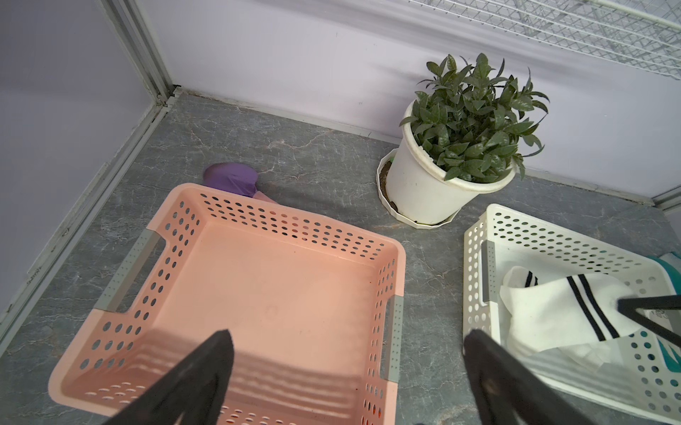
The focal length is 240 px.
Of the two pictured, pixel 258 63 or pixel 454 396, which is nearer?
pixel 454 396

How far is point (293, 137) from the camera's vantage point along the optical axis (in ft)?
1.543

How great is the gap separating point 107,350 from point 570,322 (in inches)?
20.91

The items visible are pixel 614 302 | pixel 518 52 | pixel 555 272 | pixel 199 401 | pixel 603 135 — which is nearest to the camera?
pixel 199 401

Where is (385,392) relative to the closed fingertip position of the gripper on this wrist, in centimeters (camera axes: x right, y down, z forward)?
(4.2, 12.0, 14.1)

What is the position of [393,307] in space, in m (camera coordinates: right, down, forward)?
(0.058, 0.106, 0.276)

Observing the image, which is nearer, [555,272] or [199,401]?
[199,401]

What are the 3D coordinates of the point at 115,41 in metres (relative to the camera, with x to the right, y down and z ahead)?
(-0.374, -0.258, 0.391)

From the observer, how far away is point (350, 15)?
1.216ft

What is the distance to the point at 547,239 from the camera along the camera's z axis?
0.407 metres

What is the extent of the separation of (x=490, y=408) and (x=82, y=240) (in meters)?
0.473

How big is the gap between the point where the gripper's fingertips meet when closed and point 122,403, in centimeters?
24.9

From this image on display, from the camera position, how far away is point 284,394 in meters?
0.282

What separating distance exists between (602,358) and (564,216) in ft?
0.835

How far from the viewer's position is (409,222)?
1.351ft

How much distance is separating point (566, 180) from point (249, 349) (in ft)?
2.375

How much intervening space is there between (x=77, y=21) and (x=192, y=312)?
1.358ft

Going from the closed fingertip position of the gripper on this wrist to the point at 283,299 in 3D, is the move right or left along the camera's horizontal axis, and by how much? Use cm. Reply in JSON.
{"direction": "left", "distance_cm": 8.3}

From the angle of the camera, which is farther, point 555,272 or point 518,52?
point 555,272

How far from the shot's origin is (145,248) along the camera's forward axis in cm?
25.7

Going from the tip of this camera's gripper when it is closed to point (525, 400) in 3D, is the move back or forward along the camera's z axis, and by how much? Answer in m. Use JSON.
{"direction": "back", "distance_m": 0.030}

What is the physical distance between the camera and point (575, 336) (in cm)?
30.1

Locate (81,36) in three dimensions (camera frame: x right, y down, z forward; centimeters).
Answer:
(-37.7, -23.3, 34.3)

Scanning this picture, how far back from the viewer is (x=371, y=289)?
35.6cm

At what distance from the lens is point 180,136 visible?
42.6 centimetres

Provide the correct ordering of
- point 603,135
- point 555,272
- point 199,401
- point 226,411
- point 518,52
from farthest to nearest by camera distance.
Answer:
point 603,135, point 555,272, point 518,52, point 226,411, point 199,401

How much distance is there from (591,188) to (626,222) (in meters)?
0.092
